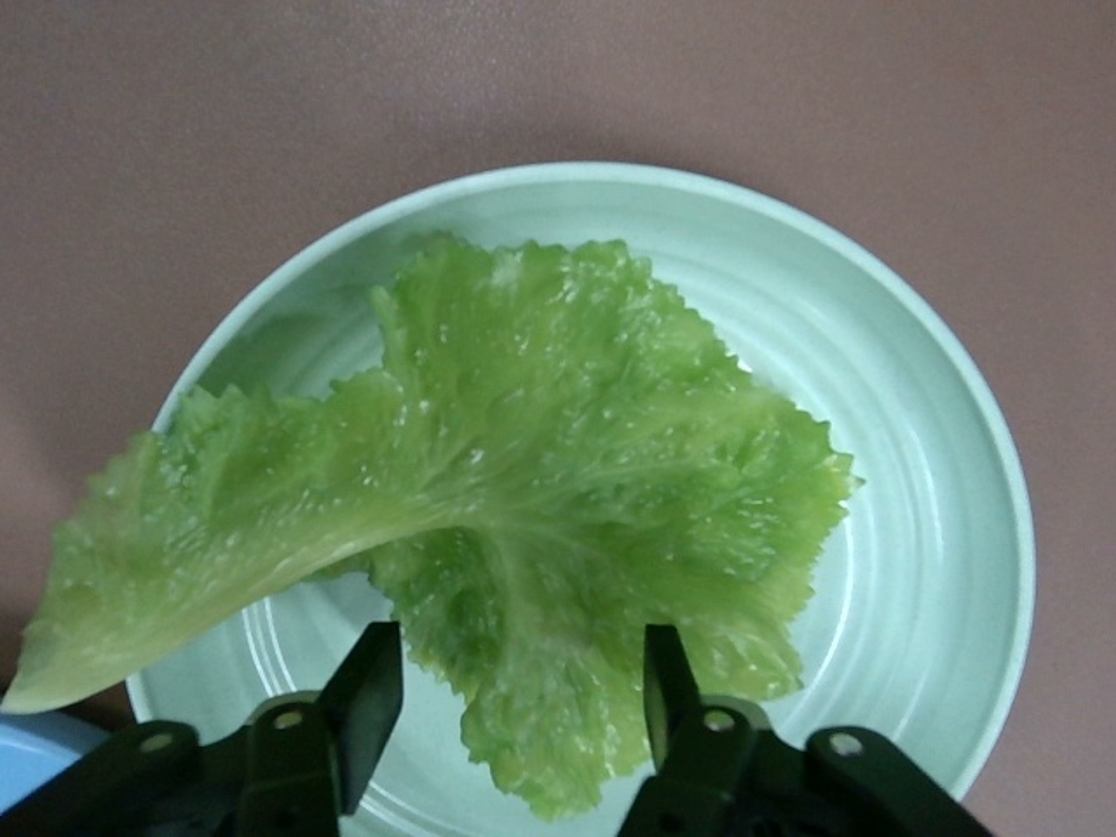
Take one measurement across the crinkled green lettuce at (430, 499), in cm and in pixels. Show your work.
Real size ≈ 14.3 cm
Edge pixels: (135, 441), (809, 575)
Apparent size = √((809 - 135)² + (575 - 441)²) = 687 px
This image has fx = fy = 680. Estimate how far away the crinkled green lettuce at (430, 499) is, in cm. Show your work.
Distance = focal length × real size / apparent size = 680 × 14.3 / 687 = 14.2 cm
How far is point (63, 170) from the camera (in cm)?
14.7
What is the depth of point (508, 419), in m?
0.133
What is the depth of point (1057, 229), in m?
0.158
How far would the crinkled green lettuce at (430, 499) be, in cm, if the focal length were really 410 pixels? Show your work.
Distance = focal length × real size / apparent size = 410 × 14.3 / 687 = 8.5 cm
